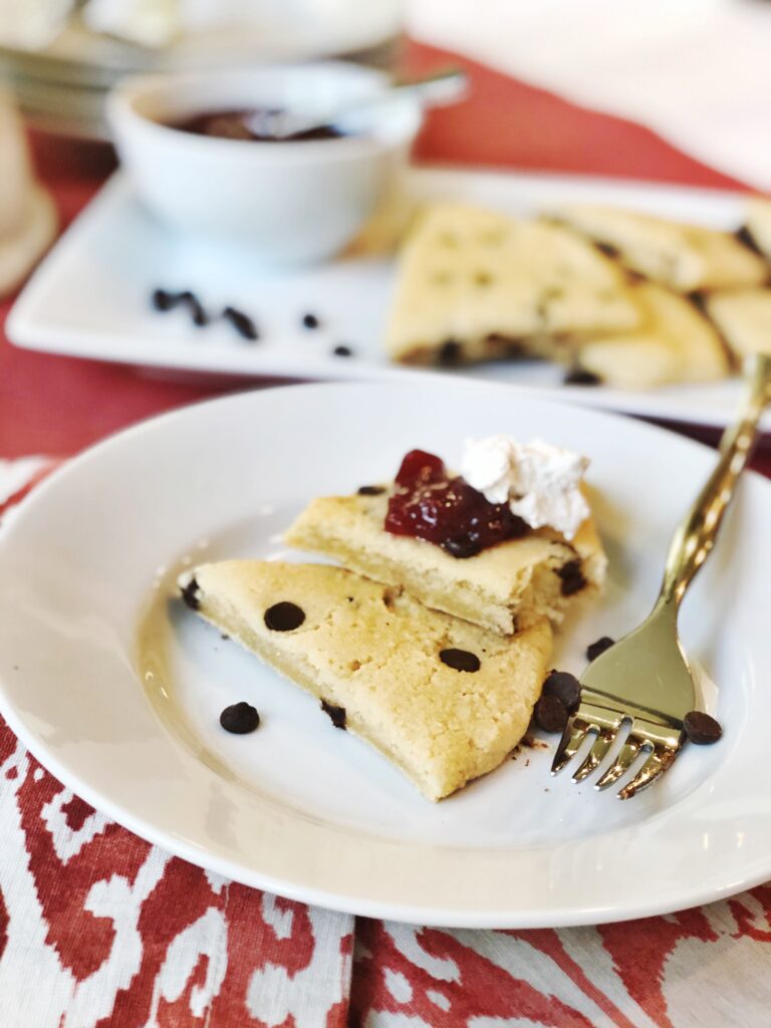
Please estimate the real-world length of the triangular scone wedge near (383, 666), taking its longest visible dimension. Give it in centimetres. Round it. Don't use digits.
nine centimetres
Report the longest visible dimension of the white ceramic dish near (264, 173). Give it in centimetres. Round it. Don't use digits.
ten centimetres
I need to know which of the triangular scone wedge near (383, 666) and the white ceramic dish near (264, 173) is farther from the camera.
the white ceramic dish
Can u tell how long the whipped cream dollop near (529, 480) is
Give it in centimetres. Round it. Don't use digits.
four centimetres
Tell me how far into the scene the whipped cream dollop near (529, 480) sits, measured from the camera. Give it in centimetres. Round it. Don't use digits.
thirty-eight centimetres
